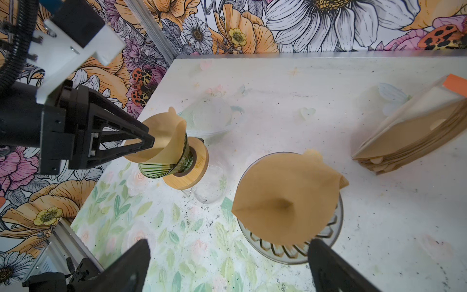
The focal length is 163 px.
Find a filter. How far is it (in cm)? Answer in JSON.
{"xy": [285, 200], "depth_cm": 22.6}
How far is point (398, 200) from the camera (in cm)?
27.8
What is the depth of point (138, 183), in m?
0.504
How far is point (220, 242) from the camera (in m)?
0.352
